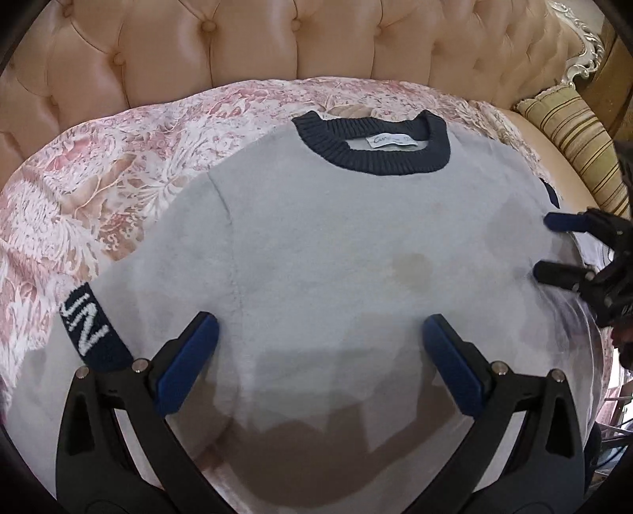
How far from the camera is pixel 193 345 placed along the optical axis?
0.255 feet

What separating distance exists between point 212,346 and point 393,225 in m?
0.10

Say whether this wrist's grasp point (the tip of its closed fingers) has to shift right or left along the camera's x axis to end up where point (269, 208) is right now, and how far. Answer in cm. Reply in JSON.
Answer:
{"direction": "left", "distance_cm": 2.5}

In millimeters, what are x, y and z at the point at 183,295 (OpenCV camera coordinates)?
(-66, 22, 105)

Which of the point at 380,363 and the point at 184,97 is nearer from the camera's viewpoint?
the point at 380,363

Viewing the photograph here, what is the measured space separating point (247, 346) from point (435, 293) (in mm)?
92

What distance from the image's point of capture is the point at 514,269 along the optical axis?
120 mm

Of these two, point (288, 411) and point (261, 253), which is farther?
point (261, 253)

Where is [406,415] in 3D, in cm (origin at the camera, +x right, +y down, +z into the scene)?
(3.9, 7.3, 8.5)

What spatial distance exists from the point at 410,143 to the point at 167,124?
23.0cm

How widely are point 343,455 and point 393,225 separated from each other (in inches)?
4.55

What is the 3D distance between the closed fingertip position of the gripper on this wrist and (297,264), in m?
0.04

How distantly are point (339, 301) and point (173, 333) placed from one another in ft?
0.27

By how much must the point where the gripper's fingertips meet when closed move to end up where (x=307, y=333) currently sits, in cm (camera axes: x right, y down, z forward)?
(-0.5, 0.0, -3.1)

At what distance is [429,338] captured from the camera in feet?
0.31

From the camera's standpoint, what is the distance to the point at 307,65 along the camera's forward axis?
0.27 metres

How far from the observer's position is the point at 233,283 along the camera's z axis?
108 mm

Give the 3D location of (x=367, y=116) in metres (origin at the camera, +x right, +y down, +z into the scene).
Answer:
(0.046, -0.128, 0.205)

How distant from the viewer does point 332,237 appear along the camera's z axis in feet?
0.39

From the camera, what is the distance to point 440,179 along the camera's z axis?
145 millimetres

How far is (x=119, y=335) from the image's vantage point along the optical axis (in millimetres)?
93

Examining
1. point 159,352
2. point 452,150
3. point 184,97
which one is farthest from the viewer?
point 184,97

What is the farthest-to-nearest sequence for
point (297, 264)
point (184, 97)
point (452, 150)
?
point (184, 97), point (452, 150), point (297, 264)

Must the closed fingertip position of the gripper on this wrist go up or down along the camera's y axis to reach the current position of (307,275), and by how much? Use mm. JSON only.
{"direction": "up", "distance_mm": 23}

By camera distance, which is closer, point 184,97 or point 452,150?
point 452,150

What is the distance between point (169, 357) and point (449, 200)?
6.53 inches

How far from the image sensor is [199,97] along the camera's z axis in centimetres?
21.8
